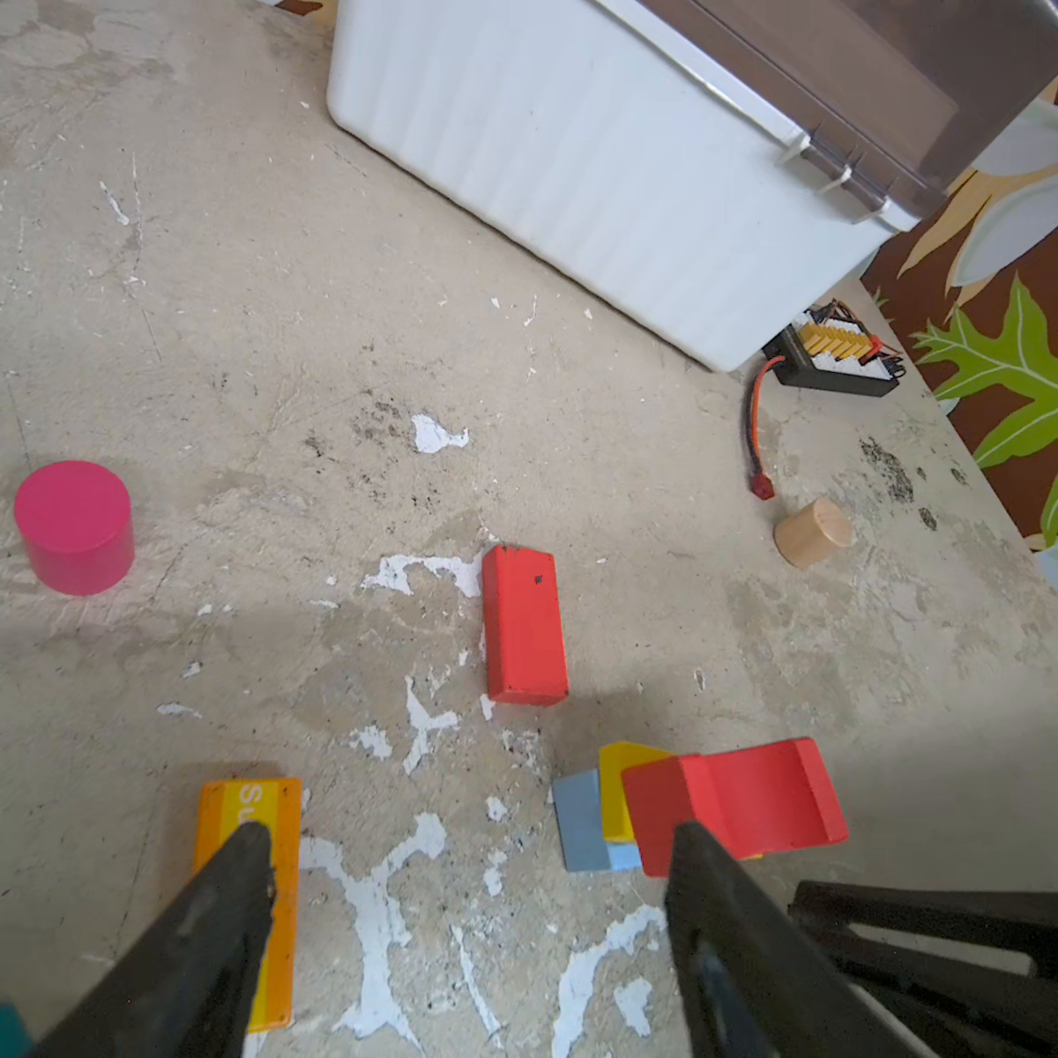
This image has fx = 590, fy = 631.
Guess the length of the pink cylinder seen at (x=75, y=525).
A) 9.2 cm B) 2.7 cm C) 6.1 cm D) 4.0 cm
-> D
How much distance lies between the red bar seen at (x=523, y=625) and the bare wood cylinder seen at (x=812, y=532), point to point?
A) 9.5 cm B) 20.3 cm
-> B
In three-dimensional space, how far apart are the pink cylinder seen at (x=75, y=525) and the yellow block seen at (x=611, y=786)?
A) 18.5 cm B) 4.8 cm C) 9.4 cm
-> A
